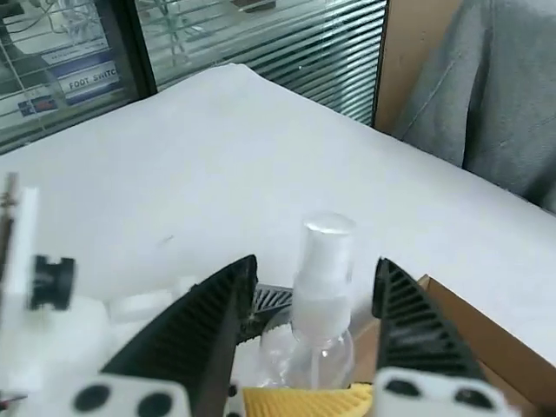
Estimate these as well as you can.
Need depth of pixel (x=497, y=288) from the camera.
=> 15.5 inches or so.
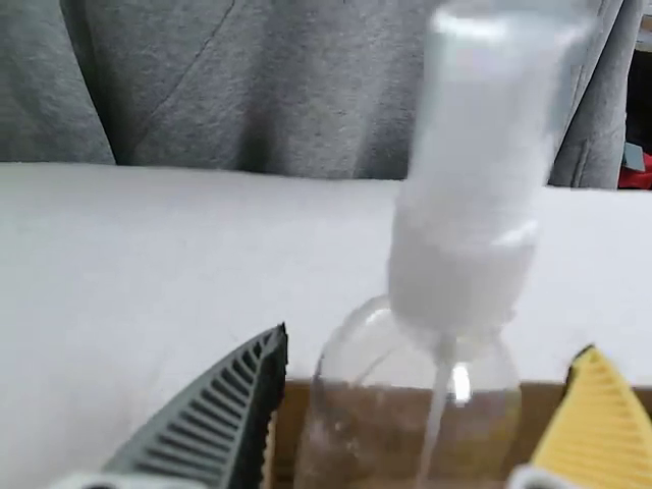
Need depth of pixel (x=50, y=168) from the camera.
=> 12.5 inches or so.
